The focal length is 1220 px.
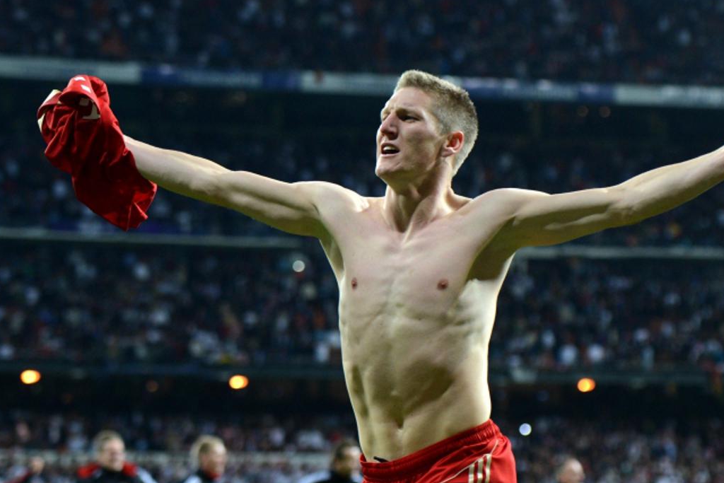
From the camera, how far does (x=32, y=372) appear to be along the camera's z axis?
28.0m

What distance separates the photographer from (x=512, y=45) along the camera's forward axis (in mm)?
33064

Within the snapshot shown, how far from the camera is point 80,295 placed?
29.8 metres

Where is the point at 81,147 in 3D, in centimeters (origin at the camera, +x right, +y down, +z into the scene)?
(-104, -35, 455)

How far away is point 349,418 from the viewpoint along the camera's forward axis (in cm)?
2959

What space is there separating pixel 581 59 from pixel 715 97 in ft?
12.2

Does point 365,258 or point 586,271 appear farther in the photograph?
point 586,271

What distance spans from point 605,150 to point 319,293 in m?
9.53

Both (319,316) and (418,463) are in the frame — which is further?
(319,316)

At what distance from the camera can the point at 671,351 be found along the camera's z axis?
29898 mm

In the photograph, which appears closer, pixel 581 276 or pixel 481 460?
pixel 481 460

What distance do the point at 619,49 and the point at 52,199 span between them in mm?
15570

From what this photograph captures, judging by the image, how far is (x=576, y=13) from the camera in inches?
1348

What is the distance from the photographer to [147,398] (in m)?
29.6

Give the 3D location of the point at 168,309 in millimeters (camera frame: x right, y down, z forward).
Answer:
(-4697, 1650, 29805)

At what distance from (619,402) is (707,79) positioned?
888 centimetres

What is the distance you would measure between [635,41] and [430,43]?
5.83 metres

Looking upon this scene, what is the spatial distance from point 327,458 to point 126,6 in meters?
13.4

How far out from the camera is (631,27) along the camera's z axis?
3430cm

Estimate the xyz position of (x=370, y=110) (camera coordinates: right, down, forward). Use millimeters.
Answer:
(218, -3494, 32757)

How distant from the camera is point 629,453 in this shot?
28239 mm
